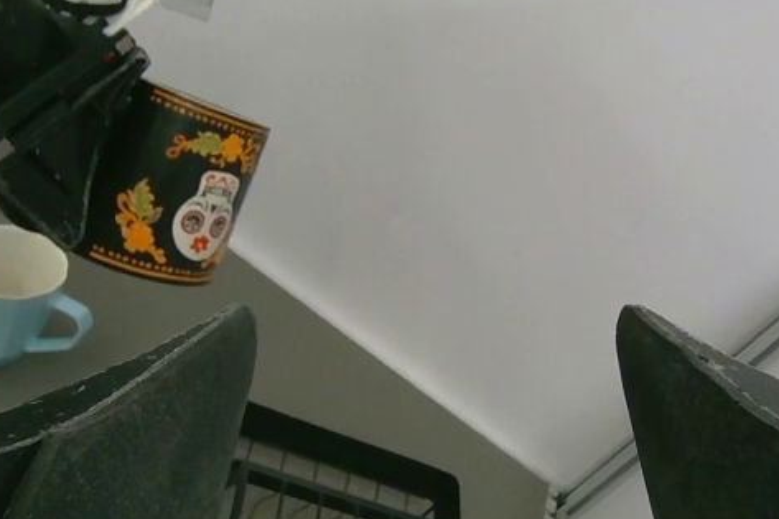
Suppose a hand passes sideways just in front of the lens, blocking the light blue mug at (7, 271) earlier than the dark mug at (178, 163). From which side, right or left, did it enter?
Left
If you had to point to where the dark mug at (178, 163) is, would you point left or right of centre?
Left
